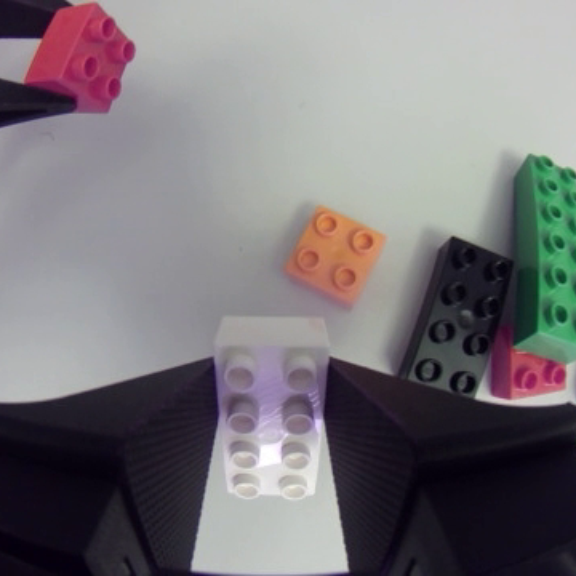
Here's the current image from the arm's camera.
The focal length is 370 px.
Q1. Suppose a bug flipped the camera feed horizontally. Would the long green plastic brick at 554,327 then show up to the left or right of the square orange four-stud plastic brick at 333,256? Return JSON.
A1. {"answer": "left"}

Q2. Numbering them 1 and 2 from the right in this photo, which gets number 1, the square orange four-stud plastic brick at 333,256 or the long green plastic brick at 554,327? Return JSON.
A2. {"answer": "the long green plastic brick"}

